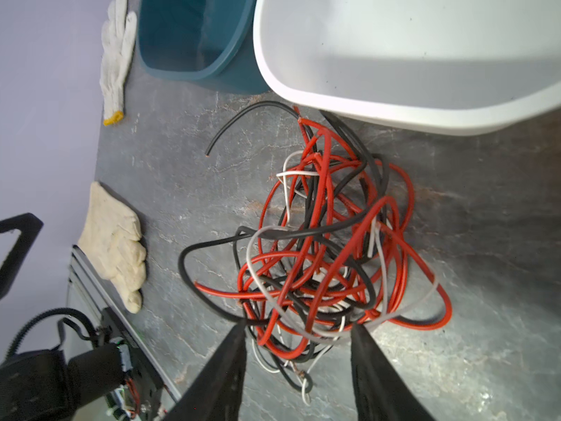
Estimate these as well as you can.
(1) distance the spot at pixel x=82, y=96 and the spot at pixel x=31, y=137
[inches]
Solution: Around 4.3 in.
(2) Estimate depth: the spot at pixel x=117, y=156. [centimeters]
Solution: About 43.6 cm from the camera.
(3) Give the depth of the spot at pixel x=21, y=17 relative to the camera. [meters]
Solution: 0.417 m.
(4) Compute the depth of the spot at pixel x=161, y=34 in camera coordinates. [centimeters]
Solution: The spot at pixel x=161, y=34 sits about 24.5 cm away.
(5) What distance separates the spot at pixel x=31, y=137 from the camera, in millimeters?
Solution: That's 464 mm.
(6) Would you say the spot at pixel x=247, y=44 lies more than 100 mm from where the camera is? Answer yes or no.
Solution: Yes.
